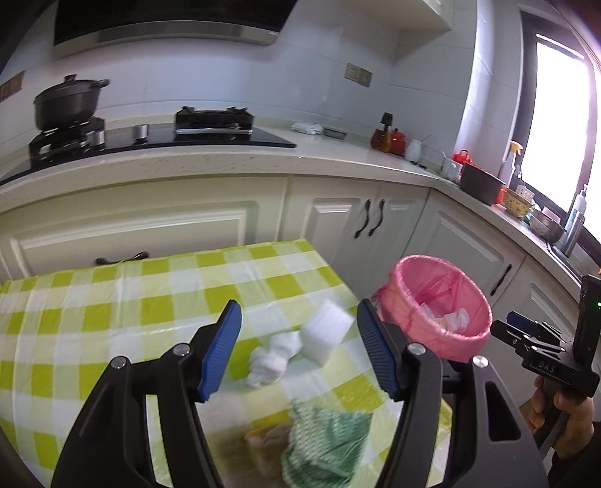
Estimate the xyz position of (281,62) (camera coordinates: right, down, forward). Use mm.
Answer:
(-78, -789, 757)

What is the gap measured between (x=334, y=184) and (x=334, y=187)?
11 millimetres

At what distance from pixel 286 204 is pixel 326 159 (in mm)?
136

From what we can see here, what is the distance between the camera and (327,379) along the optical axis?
27.5 cm

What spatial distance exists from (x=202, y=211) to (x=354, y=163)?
346 mm

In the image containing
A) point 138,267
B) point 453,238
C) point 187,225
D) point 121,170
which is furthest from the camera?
point 453,238

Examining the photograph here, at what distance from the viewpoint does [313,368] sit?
285 millimetres

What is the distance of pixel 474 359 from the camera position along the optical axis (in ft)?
0.205

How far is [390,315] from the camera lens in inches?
14.65

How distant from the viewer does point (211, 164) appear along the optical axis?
354 mm

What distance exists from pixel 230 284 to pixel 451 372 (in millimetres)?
371

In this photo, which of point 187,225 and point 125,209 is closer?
point 125,209

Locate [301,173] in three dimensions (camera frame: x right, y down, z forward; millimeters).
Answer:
(5, -148, 451)

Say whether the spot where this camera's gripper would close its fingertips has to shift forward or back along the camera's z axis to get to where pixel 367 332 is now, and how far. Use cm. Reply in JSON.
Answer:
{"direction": "back", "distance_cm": 2.8}

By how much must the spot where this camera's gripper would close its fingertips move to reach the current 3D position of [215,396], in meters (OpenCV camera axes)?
(-0.100, 0.145, 0.093)

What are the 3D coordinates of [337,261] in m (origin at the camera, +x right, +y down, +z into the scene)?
(0.122, 0.046, 0.733)

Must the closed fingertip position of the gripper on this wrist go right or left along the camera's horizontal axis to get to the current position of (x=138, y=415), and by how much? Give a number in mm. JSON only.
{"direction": "left", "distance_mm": 54}

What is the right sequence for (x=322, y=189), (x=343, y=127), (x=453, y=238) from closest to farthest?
(x=322, y=189) → (x=453, y=238) → (x=343, y=127)

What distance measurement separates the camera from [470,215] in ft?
2.072

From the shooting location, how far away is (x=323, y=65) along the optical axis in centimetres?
83.8

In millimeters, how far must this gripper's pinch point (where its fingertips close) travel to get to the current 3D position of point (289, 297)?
268

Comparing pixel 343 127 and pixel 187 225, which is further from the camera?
pixel 343 127

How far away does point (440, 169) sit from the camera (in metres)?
0.843

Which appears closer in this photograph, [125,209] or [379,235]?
[125,209]

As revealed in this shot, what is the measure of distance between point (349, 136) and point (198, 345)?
47.51 inches

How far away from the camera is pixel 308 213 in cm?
56.2

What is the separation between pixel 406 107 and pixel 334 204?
2.900 feet
